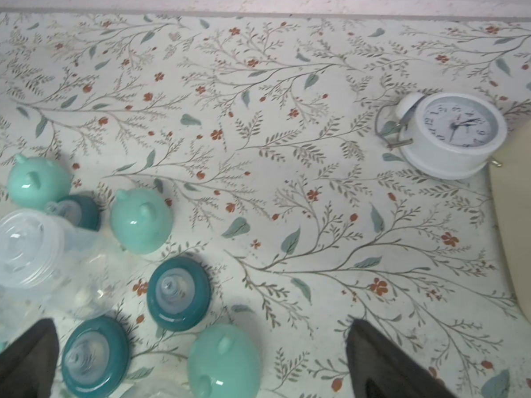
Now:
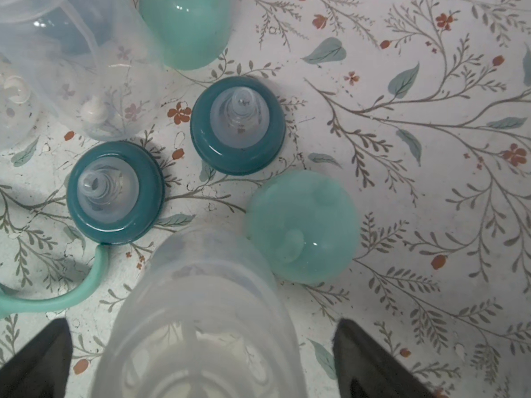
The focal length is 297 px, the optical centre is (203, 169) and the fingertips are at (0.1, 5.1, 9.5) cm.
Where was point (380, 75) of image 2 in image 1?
[275, 239]
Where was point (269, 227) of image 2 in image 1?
[196, 375]
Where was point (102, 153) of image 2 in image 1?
[86, 328]
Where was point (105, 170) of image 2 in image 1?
[84, 344]
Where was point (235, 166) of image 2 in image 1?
[176, 326]
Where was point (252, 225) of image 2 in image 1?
[190, 373]
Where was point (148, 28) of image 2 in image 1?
[115, 236]
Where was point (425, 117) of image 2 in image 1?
[309, 266]
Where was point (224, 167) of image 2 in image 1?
[170, 327]
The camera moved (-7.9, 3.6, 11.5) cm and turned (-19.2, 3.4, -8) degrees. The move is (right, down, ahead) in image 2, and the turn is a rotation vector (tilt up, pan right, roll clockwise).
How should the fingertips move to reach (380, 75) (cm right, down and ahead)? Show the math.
In image 1: (275, 239)
Lens distortion: small
Without the rotation = (275, 239) rotated by (19.2, -3.4, 8) degrees = (252, 146)
Shift in x = 252 - 380 = -128 px
Pixels from centre = 252 - 203 = 49 px
Depth = (focal length × move right - pixels from centre × move ahead) / shift = (297 × (-7.9) - 49 × 11.5) / (-128) = (-2346.3 - 563.5) / (-128) = -2909.8 / (-128) = 22.7 cm
Right of the camera ≈ 13.6 cm
Down from the camera ≈ -6.7 cm
From the fingertips = (right, down, depth) - fingertips = (13.6, -6.7, 22.7) - (0.1, 5.1, 9.5) = (13.5, -11.8, 13.2) cm
Is that point where the fingertips would close? no
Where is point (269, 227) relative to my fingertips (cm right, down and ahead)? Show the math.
In image 1: (196, 375)
Lens distortion: small
Without the rotation = (196, 375) rotated by (19.2, -3.4, 8) degrees = (162, 249)
Shift in x = 162 - 269 = -107 px
Pixels from centre = 162 - 203 = -41 px
Depth = (focal length × move right - pixels from centre × move ahead) / shift = (297 × (-7.9) - (-41) × 11.5) / (-107) = (-2346.3 - (-471.5)) / (-107) = -1874.8 / (-107) = 17.5 cm
Right of the camera ≈ 3.9 cm
Down from the camera ≈ 3.2 cm
From the fingertips = (right, down, depth) - fingertips = (3.9, 3.2, 17.5) - (0.1, 5.1, 9.5) = (3.8, -1.9, 8.0) cm
Is that point where the fingertips would close? no
